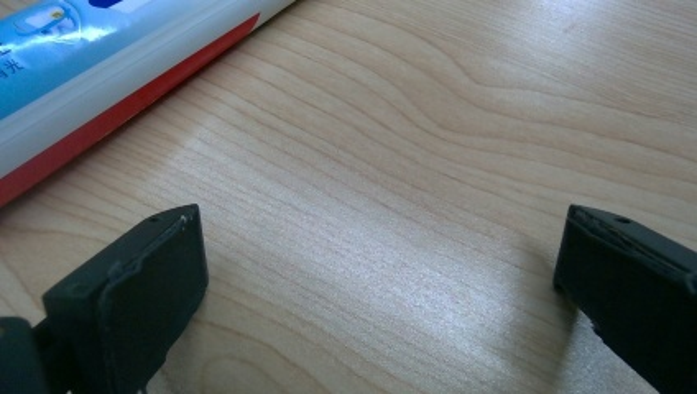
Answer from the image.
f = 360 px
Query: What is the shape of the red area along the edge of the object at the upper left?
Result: A long, narrow strip
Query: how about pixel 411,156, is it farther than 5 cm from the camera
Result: yes
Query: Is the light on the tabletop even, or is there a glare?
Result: There is a pale glare
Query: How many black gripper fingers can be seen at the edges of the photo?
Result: There are two black gripper fingers.
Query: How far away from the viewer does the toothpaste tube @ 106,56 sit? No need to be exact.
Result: 10 cm
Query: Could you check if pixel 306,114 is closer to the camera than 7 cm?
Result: no
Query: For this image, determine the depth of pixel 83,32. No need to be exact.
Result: 10 cm
